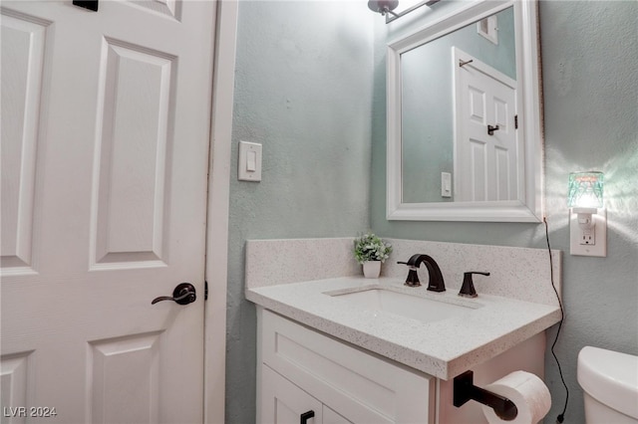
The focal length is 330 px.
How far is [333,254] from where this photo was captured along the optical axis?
1264mm

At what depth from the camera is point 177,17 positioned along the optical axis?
983 millimetres

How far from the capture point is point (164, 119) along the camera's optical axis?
0.96 m

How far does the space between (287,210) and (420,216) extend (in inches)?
19.0

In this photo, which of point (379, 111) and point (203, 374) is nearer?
point (203, 374)

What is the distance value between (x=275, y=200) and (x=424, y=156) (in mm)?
584

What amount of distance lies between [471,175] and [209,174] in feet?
2.79

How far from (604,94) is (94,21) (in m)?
1.31

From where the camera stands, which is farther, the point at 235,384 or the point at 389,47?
the point at 389,47

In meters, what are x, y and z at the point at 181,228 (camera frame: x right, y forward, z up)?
(-0.40, 0.97, -0.05)

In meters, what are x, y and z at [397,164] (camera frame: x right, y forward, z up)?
(0.31, 1.32, 0.19)

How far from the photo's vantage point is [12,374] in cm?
77

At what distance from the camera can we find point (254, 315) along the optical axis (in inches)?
42.5

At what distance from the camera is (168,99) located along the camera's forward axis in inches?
38.0

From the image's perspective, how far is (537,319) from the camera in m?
0.78

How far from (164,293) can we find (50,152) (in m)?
0.45

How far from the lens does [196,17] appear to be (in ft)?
3.31

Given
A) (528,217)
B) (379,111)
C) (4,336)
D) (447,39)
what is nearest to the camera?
(4,336)

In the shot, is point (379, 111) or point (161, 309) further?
point (379, 111)

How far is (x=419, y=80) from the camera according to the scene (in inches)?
50.5

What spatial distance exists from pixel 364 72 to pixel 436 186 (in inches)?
23.0

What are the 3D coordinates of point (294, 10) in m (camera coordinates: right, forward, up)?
(-0.09, 1.20, 0.73)

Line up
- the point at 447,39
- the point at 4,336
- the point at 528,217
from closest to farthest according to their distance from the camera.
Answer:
the point at 4,336 → the point at 528,217 → the point at 447,39
